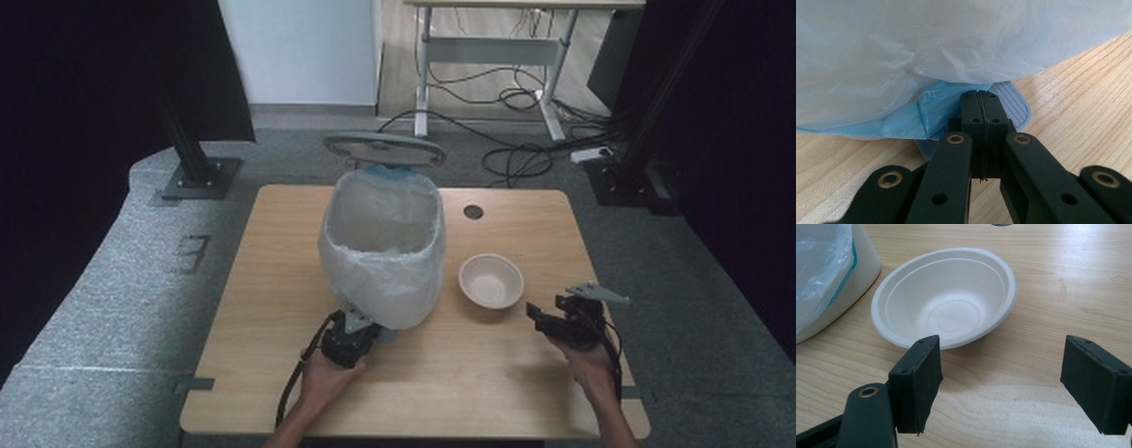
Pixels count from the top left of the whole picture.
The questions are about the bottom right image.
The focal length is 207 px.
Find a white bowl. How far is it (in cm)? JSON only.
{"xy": [945, 296], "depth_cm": 23.8}
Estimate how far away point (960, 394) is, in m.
0.176
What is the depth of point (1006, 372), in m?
0.183
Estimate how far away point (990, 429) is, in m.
0.158
